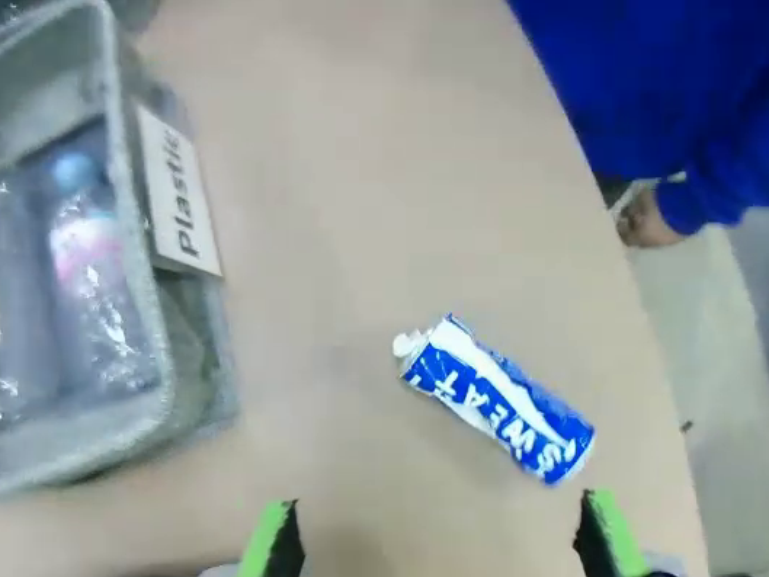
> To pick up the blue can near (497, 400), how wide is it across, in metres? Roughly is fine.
~0.05 metres
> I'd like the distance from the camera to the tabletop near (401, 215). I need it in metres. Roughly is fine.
~0.36 metres
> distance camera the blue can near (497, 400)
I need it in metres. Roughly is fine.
~0.31 metres
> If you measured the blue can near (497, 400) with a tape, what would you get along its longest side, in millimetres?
~135 millimetres
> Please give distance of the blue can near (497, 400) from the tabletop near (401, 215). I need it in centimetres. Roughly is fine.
~15 centimetres
